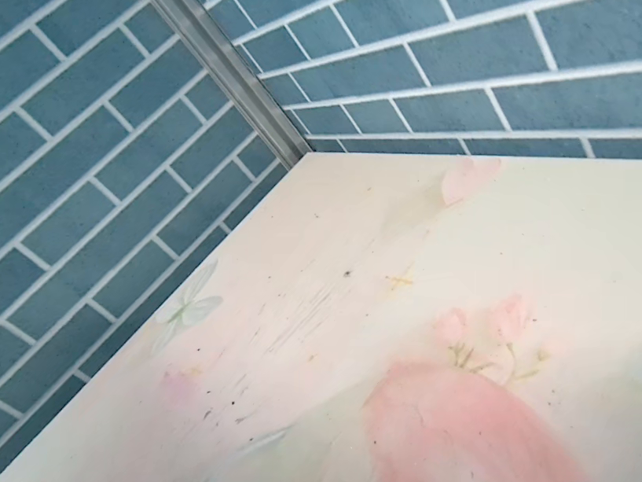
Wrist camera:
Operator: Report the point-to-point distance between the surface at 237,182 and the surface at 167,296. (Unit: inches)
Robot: approx. 6.0 in
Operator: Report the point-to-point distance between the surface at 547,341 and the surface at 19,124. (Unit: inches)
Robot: approx. 22.1 in
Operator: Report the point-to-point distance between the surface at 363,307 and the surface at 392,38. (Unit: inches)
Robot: approx. 7.5 in
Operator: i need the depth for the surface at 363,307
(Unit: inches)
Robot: approx. 14.0 in
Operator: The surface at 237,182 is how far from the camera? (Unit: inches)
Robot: approx. 27.7 in
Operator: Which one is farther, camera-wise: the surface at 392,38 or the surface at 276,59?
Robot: the surface at 276,59
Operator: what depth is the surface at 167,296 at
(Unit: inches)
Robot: approx. 26.8 in
